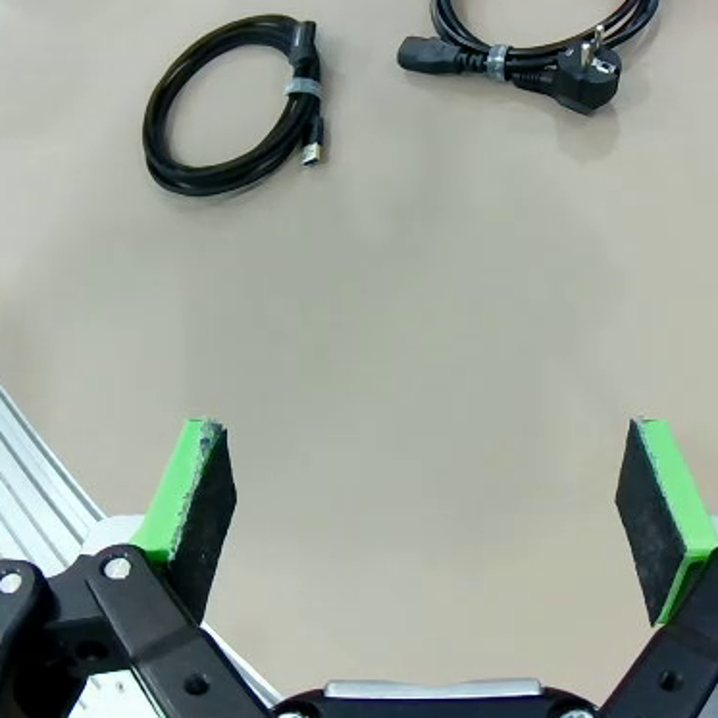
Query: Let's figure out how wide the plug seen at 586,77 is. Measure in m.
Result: 0.039
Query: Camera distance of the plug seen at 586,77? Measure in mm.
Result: 363
